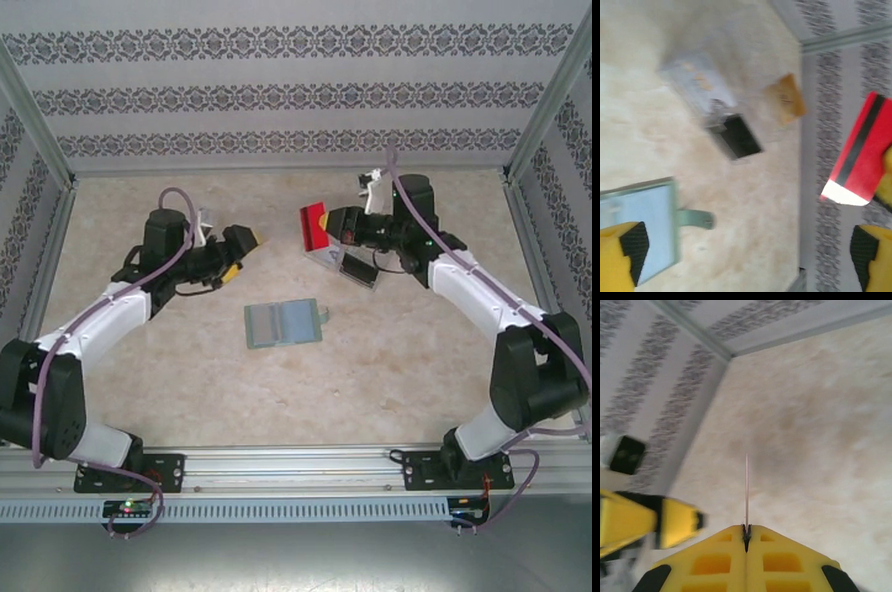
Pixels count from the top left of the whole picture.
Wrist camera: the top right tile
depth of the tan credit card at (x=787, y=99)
about 37.5 centimetres
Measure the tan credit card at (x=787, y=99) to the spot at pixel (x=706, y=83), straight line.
about 13.7 centimetres
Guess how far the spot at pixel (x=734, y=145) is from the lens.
about 37.1 centimetres
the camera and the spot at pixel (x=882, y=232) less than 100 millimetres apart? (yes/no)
yes
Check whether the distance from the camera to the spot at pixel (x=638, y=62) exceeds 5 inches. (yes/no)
yes
